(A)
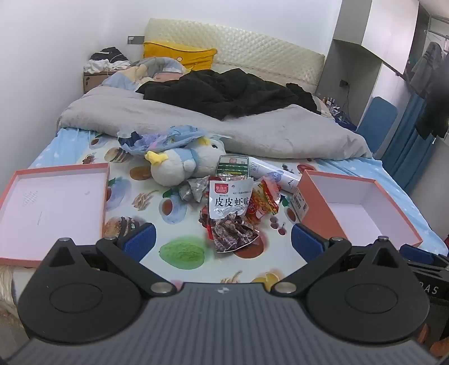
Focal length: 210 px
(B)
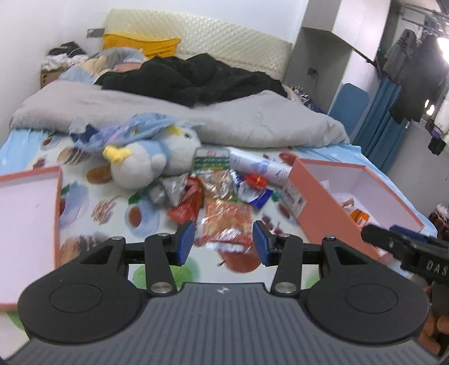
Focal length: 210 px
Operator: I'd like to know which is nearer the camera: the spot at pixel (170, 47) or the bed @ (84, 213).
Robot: That's the bed @ (84, 213).
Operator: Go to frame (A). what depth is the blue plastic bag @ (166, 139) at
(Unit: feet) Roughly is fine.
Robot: I'd estimate 2 ft.
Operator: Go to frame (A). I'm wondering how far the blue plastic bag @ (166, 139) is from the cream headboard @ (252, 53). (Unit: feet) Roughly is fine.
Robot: Just about 5 ft.
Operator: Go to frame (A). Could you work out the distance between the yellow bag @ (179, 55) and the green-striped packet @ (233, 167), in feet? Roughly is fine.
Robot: ~5 ft
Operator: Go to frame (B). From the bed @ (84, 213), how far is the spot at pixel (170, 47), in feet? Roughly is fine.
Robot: Estimated: 5 ft.
